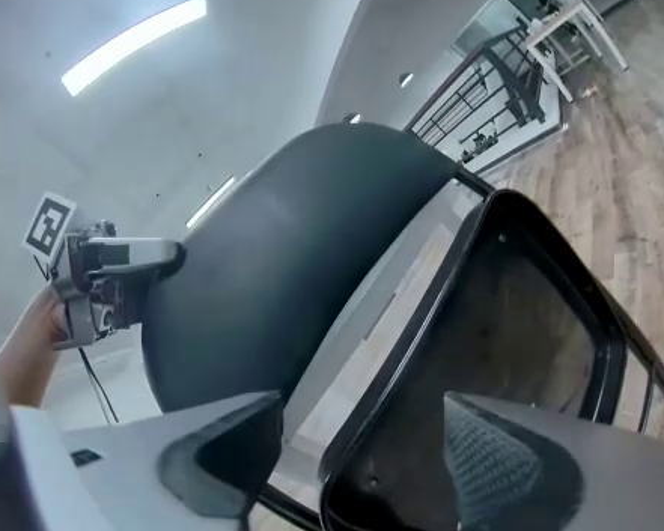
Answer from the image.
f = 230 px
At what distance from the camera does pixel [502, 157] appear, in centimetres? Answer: The camera is separated from pixel [502, 157] by 188.3 centimetres.
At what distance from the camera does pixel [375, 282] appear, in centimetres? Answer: The camera is separated from pixel [375, 282] by 27.7 centimetres.
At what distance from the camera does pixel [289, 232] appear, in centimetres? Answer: The camera is separated from pixel [289, 232] by 23.5 centimetres.
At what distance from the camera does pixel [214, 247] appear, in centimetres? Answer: The camera is separated from pixel [214, 247] by 22.3 centimetres.
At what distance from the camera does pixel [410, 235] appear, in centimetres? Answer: The camera is separated from pixel [410, 235] by 30.1 centimetres.
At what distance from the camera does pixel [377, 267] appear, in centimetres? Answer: The camera is separated from pixel [377, 267] by 27.1 centimetres.
